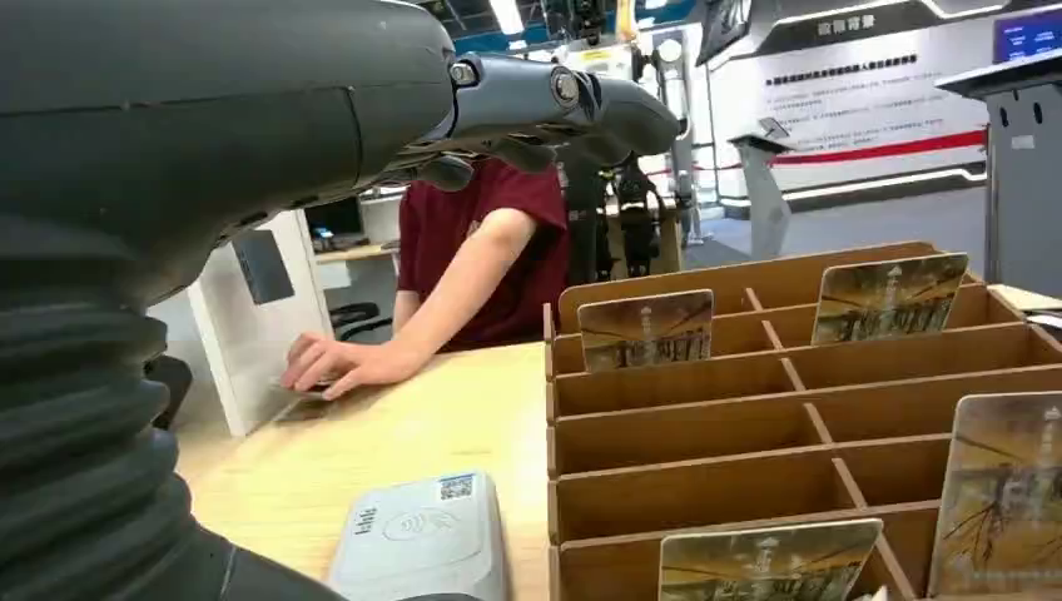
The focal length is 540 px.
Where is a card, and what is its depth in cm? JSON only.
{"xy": [887, 299], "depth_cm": 20.6}
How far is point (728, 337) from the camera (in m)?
0.239
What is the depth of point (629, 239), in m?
2.090
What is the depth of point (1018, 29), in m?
4.027
